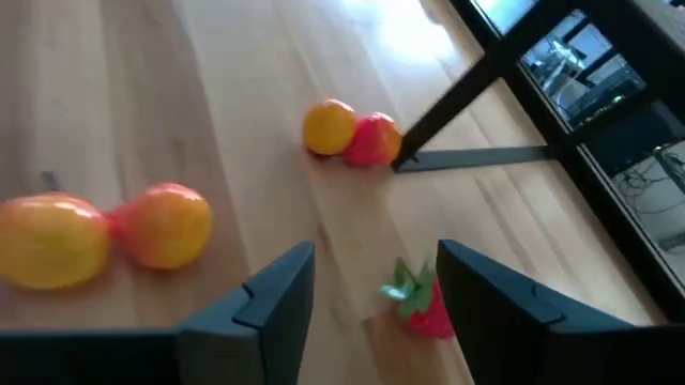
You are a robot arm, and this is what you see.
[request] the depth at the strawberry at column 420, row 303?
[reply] approx. 15.7 centimetres
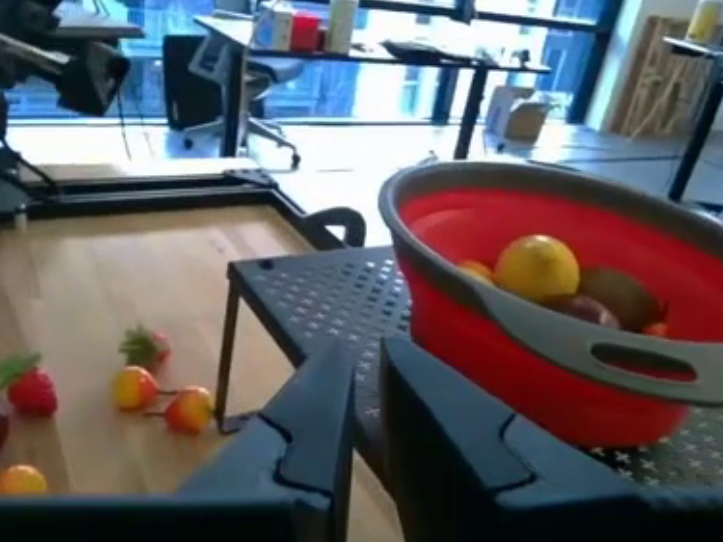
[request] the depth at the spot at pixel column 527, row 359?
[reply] approx. 24.8 centimetres
